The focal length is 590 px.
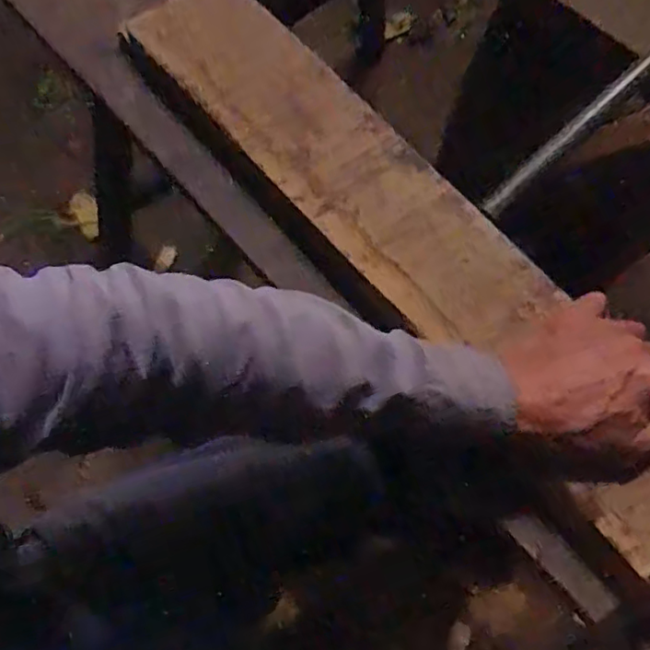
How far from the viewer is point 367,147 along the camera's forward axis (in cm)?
52.3

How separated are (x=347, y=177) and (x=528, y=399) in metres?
0.242

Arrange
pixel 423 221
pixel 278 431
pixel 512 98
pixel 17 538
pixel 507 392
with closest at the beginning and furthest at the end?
1. pixel 17 538
2. pixel 278 431
3. pixel 507 392
4. pixel 423 221
5. pixel 512 98

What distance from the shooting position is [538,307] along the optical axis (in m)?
0.453

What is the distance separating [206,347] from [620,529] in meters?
0.294

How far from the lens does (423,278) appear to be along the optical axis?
475 millimetres

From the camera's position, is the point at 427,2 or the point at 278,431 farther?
the point at 427,2

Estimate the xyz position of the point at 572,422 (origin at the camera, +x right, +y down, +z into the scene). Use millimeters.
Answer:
(155, 62, 378)

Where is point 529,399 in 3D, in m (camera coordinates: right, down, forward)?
(0.129, 0.047, 0.380)

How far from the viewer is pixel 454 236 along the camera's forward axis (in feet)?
1.611

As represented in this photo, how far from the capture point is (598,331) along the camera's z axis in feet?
1.395

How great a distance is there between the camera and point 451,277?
0.474 meters

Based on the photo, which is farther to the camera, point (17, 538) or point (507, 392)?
point (507, 392)

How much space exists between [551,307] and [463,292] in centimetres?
6.5

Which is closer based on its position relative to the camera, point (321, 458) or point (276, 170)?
point (321, 458)

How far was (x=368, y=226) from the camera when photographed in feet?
1.610

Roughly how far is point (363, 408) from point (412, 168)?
25.7 centimetres

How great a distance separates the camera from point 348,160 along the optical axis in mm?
517

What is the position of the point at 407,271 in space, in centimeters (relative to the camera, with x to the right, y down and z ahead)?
(6.5, -4.2, 47.8)

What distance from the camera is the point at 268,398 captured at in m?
0.316

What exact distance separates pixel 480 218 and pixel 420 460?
9.02 inches

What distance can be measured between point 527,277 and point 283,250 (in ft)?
0.644

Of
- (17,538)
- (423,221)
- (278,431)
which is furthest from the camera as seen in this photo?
(423,221)
